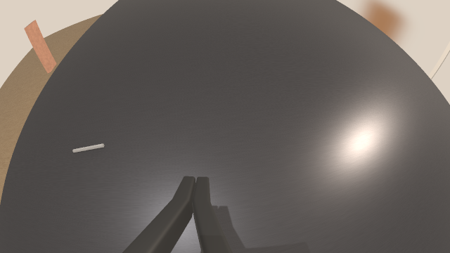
<question>What 3D move, in the hand's own frame, puts the fingertips on the surface at (60, 69)? No need to be exact. Tell me briefly.</question>
<answer>It needs 12 in to the left, 4 in up and 8 in forward.</answer>
<question>In a straight line, how far is the driver bit from the fingertips? No need to be exact. Tell me briefly.</question>
<answer>Close to 6 in.</answer>
<question>Side offset from my fingertips to the surface at (389, 207)? No need to be exact. Tell me briefly.</question>
<answer>From here, 8 in to the right.</answer>
<question>What is the fingertip distance to the surface at (216, 161)? No need to be exact. Tell me briefly.</question>
<answer>3 in.</answer>
